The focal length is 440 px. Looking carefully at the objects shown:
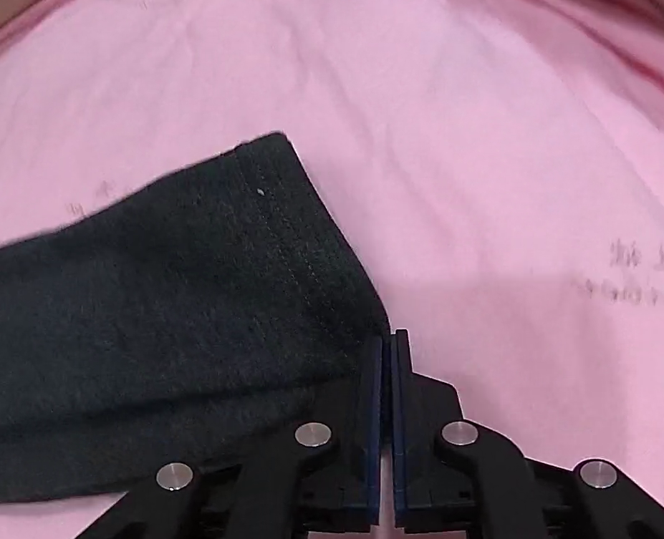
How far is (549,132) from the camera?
0.500 ft

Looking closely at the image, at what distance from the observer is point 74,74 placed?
0.282m

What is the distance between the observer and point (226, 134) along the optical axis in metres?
0.199

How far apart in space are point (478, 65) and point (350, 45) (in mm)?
67

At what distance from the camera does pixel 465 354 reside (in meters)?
0.118

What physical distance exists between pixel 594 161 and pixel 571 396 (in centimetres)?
9.1

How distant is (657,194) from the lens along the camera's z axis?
6.15 inches

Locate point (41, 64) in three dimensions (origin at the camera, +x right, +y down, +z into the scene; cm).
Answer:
(-27.8, -17.9, 31.2)

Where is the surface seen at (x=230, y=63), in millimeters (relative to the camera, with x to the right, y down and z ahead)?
(-62, -118, 233)

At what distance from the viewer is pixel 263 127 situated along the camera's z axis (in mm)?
193

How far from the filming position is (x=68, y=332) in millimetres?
143

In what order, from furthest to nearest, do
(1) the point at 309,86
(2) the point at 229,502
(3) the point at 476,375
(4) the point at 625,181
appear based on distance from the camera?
(1) the point at 309,86, (4) the point at 625,181, (3) the point at 476,375, (2) the point at 229,502

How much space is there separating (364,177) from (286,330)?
0.064 m

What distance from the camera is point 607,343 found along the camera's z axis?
10.7 cm

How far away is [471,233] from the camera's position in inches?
5.35

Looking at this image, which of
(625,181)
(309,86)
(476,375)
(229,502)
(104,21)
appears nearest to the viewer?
(229,502)

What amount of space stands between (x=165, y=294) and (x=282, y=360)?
48mm

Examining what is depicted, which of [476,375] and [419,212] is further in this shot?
[419,212]

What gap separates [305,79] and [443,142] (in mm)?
84

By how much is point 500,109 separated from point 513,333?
9.8 centimetres

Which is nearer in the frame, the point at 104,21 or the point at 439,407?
the point at 439,407

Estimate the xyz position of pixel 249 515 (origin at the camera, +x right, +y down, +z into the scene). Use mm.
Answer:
(-14, 40, 63)
